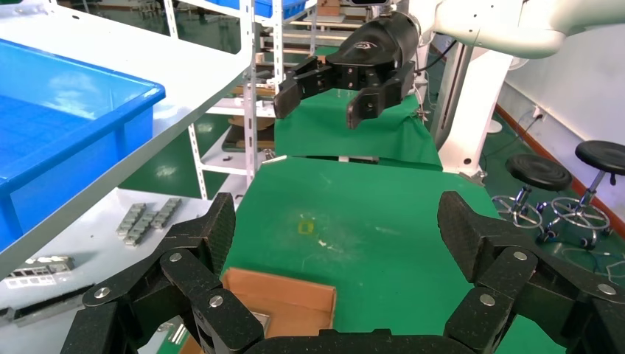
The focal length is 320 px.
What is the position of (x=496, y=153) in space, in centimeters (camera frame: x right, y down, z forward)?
(159.7, -24.4, 278.2)

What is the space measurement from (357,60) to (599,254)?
7.314 feet

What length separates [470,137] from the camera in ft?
5.938

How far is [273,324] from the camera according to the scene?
48.6 centimetres

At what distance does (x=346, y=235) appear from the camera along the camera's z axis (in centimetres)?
66.1

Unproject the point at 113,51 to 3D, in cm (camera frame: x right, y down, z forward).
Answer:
(-38.5, -25.0, 61.3)

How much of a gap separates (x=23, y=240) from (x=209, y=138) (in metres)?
2.688

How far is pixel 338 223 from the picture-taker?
0.690 m

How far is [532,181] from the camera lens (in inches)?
64.57

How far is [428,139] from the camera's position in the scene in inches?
51.70

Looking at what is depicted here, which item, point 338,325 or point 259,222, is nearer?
point 338,325

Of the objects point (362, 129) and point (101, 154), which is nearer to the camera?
point (101, 154)

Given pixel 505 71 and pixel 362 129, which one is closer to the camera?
pixel 362 129

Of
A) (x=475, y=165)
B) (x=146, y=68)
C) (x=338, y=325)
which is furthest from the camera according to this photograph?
(x=475, y=165)

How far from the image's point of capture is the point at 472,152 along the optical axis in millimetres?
1851

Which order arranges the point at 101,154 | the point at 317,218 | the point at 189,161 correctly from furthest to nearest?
the point at 189,161 → the point at 317,218 → the point at 101,154

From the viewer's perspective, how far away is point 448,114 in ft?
5.892

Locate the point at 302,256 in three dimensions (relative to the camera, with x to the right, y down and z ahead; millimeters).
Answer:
(-20, 143, 609)

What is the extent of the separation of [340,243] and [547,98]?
2.928 meters

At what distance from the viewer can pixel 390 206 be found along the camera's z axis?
2.449 feet

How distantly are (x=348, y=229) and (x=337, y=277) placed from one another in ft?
0.420

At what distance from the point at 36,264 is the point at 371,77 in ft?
2.628

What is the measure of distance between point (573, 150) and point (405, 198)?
236.2 cm
